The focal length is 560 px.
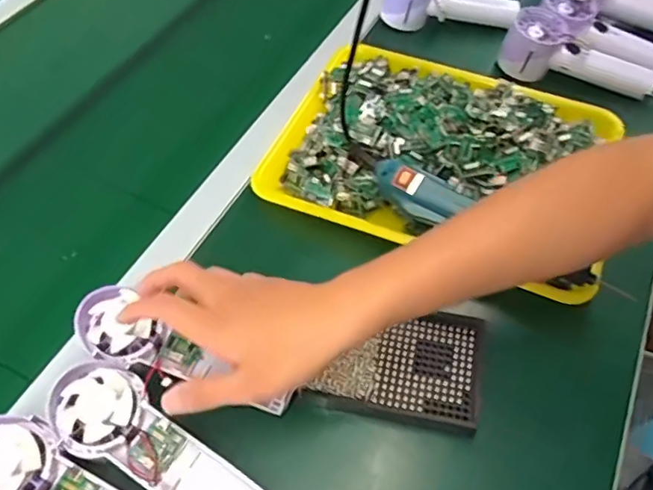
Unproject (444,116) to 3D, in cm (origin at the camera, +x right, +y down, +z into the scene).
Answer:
(11.7, -12.7, 53.4)

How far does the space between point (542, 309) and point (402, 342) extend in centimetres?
12.3

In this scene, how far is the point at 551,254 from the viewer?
372mm

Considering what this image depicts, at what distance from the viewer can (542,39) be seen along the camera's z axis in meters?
0.616

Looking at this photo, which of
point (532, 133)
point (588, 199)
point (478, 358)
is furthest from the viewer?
point (532, 133)

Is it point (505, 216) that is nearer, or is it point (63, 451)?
point (505, 216)

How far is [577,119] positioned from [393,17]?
0.260 m

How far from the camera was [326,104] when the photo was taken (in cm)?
60.5

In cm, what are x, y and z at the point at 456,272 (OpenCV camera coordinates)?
(8.6, 1.7, 36.6)

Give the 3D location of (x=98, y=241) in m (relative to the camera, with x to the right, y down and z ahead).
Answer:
(-0.217, -0.005, 0.552)

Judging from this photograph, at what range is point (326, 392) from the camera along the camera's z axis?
0.446m

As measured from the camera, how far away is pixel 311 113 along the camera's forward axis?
605 mm

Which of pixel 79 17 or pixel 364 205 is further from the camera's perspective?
pixel 79 17

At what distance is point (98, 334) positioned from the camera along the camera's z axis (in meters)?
0.452

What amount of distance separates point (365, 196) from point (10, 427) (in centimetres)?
33.1

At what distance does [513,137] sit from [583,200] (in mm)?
188

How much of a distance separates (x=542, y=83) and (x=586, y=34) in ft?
0.240

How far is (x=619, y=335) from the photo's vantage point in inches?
18.07

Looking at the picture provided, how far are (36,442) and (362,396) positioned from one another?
0.231 metres

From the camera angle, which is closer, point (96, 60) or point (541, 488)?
point (541, 488)

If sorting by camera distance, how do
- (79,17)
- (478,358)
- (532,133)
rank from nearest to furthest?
1. (478,358)
2. (532,133)
3. (79,17)

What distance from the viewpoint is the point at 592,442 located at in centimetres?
43.5

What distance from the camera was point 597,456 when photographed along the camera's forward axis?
43.0 cm
